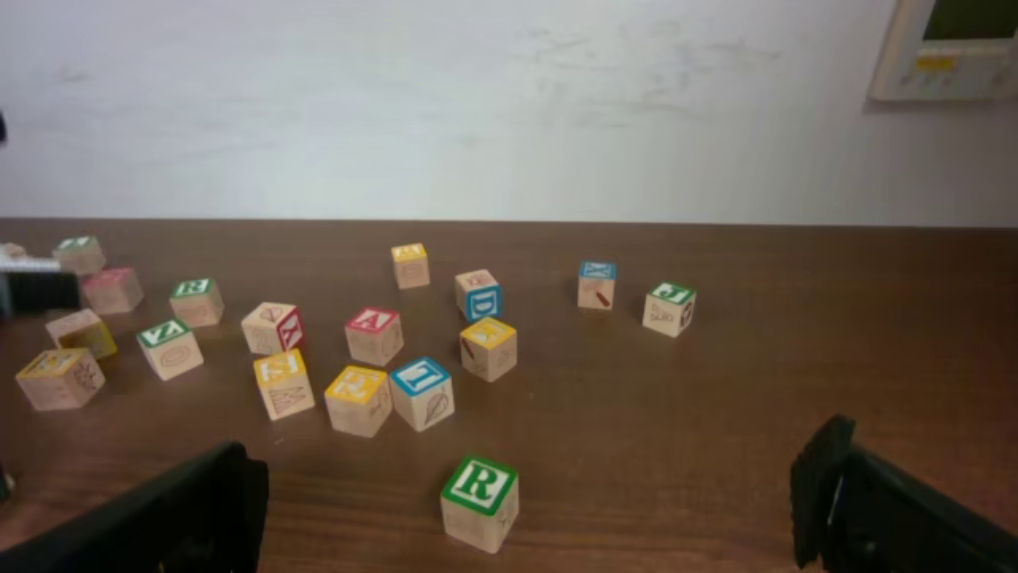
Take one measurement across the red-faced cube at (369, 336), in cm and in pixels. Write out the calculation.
True size ~ 4.1 cm
Edge pixels: (347, 336), (401, 336)
Size in pixels = 401 - 347 = 54 px
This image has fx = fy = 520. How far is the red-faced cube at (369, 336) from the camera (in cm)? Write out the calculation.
Depth = focal length * true size / size in pixels = 520 * 4.1 / 54 = 39.5 cm
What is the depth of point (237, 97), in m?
0.589
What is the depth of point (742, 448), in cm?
31.6
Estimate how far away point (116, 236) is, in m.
0.626
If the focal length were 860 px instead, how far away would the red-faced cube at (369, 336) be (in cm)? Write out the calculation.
Depth = focal length * true size / size in pixels = 860 * 4.1 / 54 = 65.3 cm
